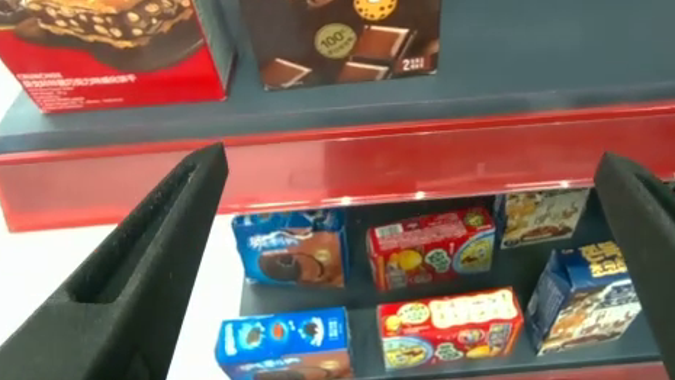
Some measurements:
distance from camera to point (553,106) - 8.6 in
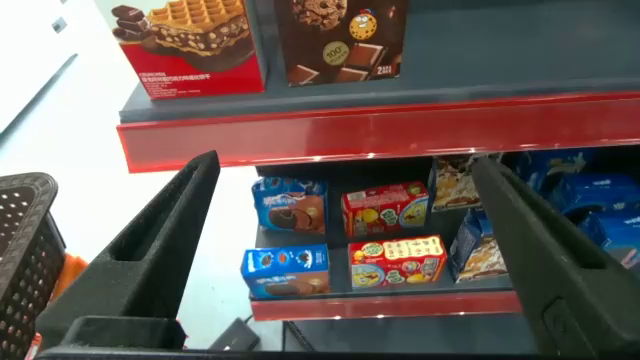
distance from camera to point (389,32) - 8.9 in
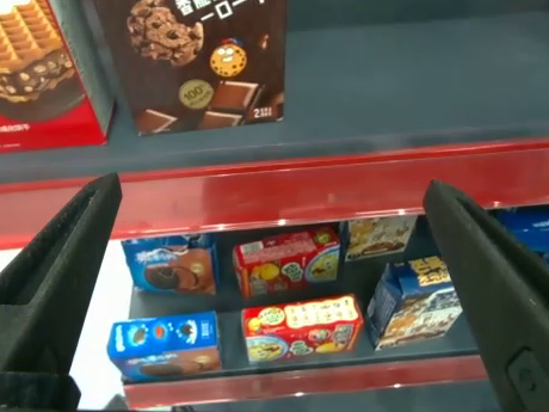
distance from camera to point (406,43) - 11.4 in
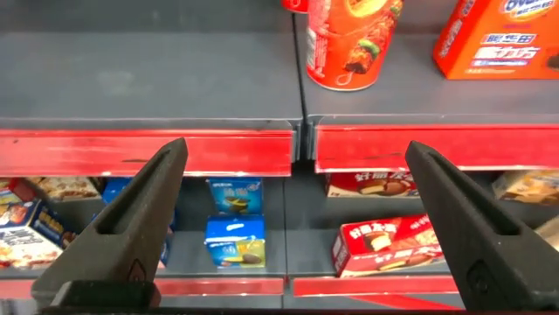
distance from camera to point (403,129) - 8.7 in
